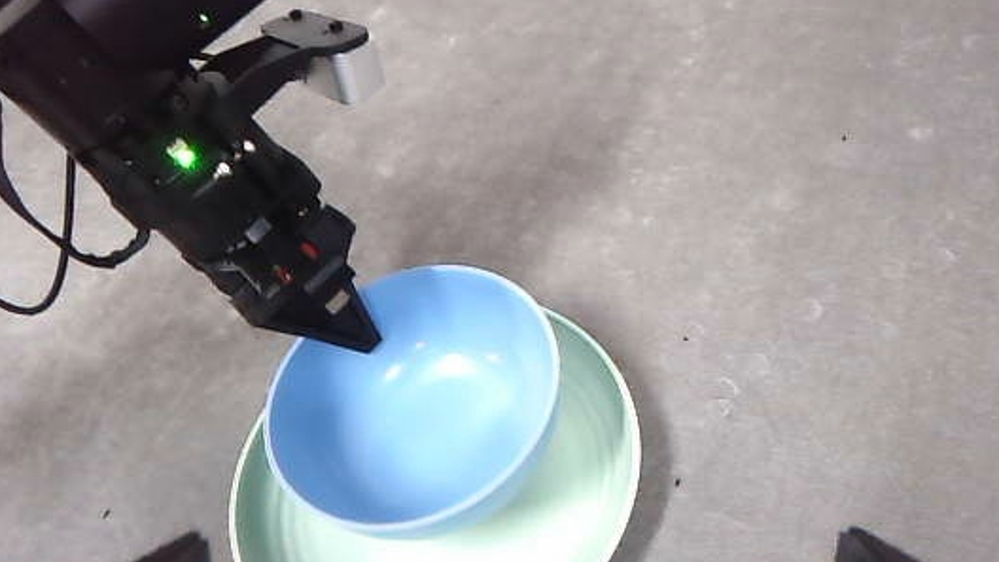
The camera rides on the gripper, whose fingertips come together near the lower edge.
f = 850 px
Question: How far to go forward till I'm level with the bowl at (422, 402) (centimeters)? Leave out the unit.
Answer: 28.2

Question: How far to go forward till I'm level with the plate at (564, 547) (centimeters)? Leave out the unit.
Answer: 22.8

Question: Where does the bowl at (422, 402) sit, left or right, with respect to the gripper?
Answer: left

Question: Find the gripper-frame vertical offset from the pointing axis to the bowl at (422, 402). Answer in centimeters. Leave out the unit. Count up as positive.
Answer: -10.4

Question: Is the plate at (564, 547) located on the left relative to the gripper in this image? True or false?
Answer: False

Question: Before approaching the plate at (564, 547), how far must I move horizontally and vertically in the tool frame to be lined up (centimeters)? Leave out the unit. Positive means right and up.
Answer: (1.9, -15.3)

